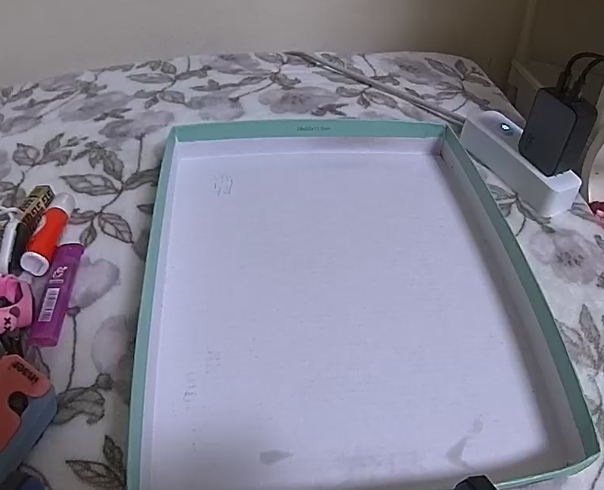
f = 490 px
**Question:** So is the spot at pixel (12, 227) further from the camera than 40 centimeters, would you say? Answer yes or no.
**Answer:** No

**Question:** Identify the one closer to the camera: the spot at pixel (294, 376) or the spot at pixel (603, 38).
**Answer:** Should be the spot at pixel (294, 376).

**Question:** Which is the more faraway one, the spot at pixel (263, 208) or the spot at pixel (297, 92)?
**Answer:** The spot at pixel (297, 92) lies farther out.

